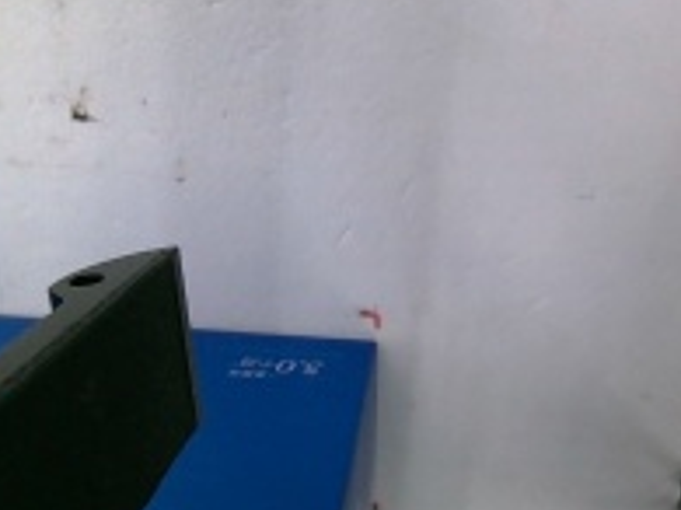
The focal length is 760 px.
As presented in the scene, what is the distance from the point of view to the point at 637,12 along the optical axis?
0.878 feet

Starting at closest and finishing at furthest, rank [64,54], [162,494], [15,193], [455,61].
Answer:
[162,494], [455,61], [64,54], [15,193]

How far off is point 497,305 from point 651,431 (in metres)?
0.094

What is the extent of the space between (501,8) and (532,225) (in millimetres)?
85

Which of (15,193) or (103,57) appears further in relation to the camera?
(15,193)

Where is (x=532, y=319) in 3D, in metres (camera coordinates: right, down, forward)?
(0.081, 0.028, 0.312)

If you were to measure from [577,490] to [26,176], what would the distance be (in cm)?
26.9

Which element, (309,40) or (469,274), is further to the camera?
(469,274)

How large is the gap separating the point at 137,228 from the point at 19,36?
0.081 meters

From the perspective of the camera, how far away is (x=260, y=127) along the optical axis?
30.3 cm

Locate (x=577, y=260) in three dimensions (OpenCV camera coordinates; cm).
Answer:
(9.8, 0.2, 30.1)

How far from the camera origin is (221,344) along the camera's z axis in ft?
1.047

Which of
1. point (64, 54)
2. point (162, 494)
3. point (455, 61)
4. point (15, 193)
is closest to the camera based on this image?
point (162, 494)

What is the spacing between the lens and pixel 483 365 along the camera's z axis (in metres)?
0.322

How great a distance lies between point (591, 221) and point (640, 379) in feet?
0.251

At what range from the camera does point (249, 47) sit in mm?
294

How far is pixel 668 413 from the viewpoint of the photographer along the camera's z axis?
1.042 ft

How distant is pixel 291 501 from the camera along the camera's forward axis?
0.743 ft

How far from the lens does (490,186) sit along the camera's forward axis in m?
0.297

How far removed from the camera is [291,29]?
28.9 cm

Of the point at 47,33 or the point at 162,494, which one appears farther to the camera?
the point at 47,33

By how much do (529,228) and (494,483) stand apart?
12.3 cm

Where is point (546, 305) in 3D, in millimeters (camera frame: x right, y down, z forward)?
(87, 21, 310)
